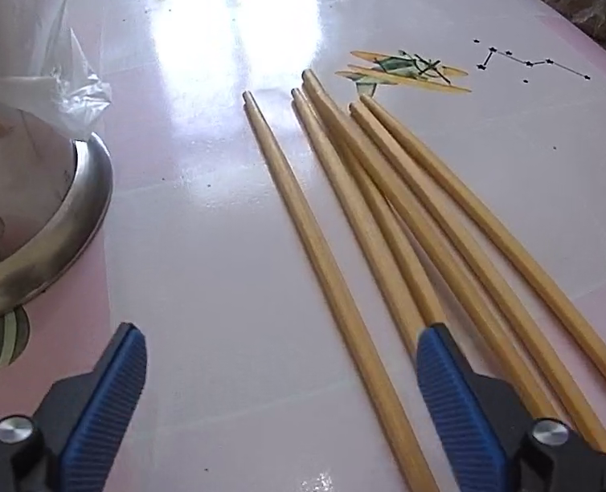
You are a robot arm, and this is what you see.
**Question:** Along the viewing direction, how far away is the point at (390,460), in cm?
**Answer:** 13.0 centimetres or so.

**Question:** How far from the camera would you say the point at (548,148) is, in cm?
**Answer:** Roughly 21.5 centimetres from the viewpoint.

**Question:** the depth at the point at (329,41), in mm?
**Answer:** Close to 268 millimetres.

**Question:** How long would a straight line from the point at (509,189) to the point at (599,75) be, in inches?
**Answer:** Looks like 5.7 inches.

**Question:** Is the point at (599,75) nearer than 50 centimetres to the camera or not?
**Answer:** yes

